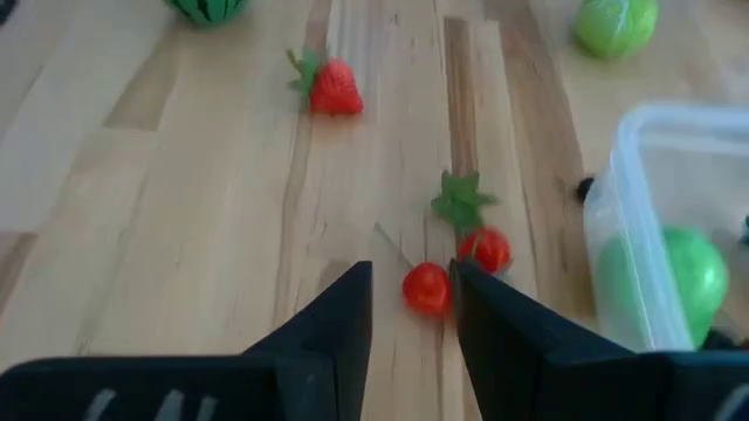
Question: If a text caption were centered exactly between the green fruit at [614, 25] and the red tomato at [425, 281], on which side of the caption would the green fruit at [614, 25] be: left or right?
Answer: right

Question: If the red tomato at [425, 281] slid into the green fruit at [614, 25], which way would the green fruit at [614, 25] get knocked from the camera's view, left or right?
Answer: right

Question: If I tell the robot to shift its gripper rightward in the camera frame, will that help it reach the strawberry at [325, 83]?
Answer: no

